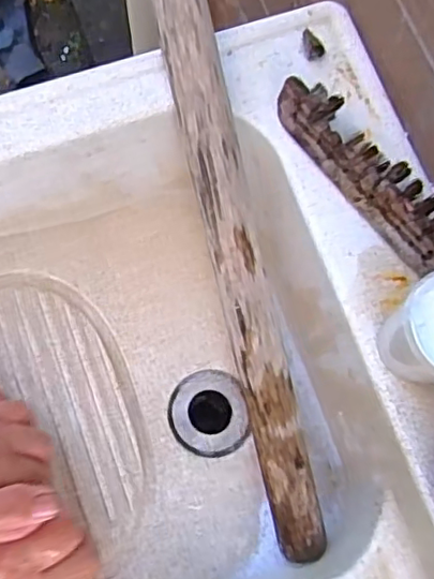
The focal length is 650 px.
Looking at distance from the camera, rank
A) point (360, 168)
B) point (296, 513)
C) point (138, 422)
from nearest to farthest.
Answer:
1. point (360, 168)
2. point (296, 513)
3. point (138, 422)

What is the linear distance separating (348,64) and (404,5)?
5.4cm

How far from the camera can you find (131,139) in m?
0.434

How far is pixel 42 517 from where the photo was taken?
0.366 meters

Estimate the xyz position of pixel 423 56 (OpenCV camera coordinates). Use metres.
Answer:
(0.121, -0.137, 0.393)

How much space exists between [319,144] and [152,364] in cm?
20.7

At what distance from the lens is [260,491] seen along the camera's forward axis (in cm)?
47.8

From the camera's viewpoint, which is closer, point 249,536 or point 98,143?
point 98,143

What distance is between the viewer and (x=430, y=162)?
0.425m

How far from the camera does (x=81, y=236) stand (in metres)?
0.512

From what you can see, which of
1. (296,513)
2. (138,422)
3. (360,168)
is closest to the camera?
(360,168)

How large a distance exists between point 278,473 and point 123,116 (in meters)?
0.256

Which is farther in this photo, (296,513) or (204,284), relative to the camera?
(204,284)

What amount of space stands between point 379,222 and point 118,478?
0.836 feet

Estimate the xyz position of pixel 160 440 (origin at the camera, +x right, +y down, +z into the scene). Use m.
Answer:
(-0.043, 0.114, 0.484)

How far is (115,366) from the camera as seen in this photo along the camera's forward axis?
491 mm

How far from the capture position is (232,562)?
0.466m

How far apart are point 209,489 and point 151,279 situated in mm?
167

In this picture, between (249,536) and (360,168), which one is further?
(249,536)

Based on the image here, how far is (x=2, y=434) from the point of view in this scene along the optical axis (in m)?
0.393

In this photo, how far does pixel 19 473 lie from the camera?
0.378 m

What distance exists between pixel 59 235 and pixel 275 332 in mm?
199

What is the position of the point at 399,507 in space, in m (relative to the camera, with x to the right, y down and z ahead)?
(0.114, 0.137, 0.413)
